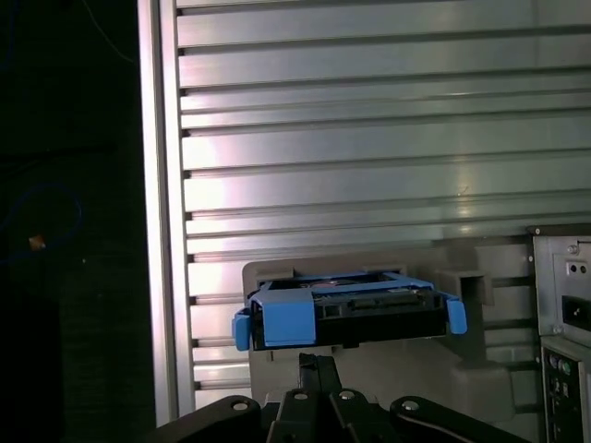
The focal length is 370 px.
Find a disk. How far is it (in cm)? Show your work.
Location: (346, 315)
Opposite edges: (235, 313), (463, 303)
Size in pixels = sqrt((463 - 235)^2 + (313 - 303)^2) = 228 px
Physical size: about 11.5 cm
Depth = focal length * physical size / size in pixels = 370 * 11.5 / 228 = 18.7 cm
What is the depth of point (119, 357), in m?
1.161
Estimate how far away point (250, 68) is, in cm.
34.9
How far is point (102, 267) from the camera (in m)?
1.175
